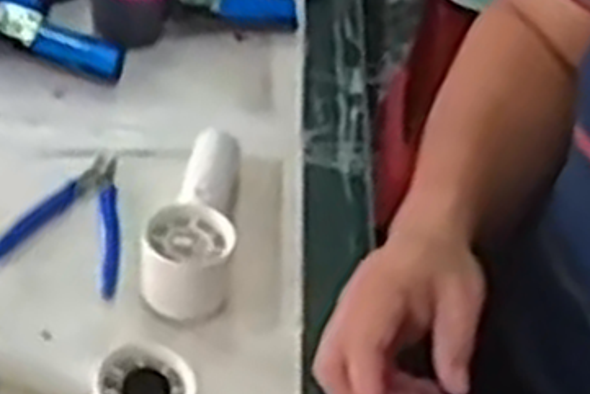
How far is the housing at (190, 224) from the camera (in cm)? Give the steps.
Edge pixels: (206, 128), (176, 322)
Real span ≈ 12.8 cm
Span in pixels = √((206 − 176)² + (322 − 128)²) = 196 px
Focal length ≈ 1290 px
Distance = focal length × real span / span in pixels = 1290 × 12.8 / 196 = 84.2 cm
